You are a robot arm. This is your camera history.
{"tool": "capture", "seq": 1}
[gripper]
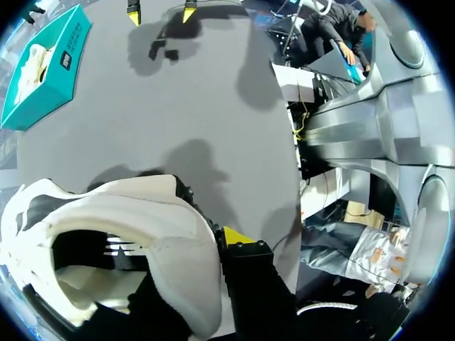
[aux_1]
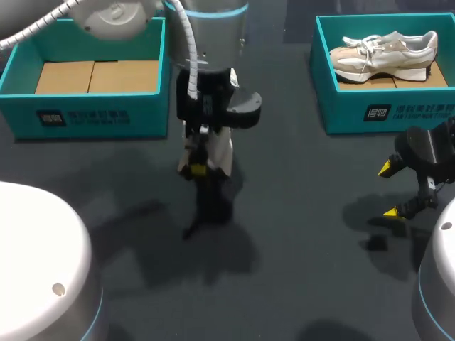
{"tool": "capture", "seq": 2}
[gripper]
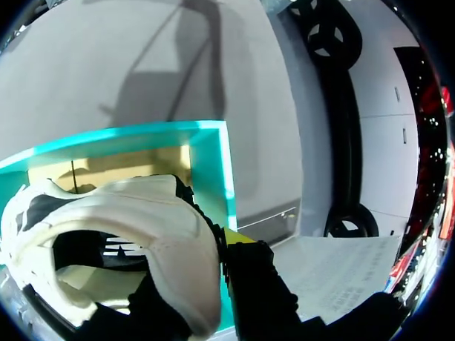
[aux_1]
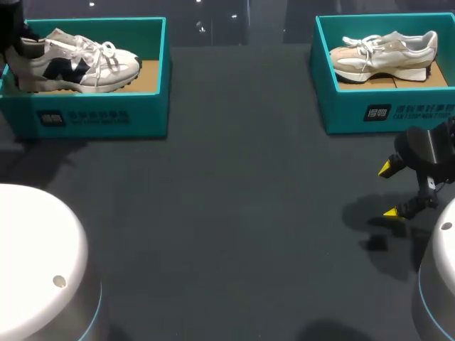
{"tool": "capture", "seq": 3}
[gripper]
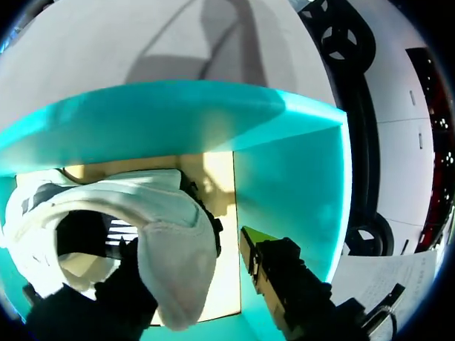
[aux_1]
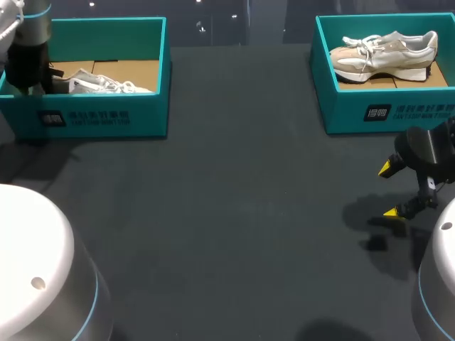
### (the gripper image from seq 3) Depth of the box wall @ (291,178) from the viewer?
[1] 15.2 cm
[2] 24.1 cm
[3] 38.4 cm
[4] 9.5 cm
[4]

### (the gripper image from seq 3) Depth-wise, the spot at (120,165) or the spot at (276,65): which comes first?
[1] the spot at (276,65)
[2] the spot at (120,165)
[2]

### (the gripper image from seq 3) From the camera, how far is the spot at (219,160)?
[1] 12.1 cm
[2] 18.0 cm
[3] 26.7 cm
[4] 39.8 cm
[2]

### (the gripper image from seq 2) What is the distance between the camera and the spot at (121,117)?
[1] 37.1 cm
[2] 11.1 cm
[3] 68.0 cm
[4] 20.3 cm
[4]

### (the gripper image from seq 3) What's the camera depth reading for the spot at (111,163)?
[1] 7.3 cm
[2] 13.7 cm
[2]

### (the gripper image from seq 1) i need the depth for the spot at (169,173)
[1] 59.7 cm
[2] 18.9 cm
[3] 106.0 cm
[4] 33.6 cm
[4]

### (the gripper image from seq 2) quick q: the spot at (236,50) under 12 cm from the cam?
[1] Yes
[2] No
[2]

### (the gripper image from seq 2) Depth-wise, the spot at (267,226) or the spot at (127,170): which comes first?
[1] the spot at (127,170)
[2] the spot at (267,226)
[1]

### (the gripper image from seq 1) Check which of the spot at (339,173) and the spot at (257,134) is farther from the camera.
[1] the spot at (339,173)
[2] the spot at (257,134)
[1]

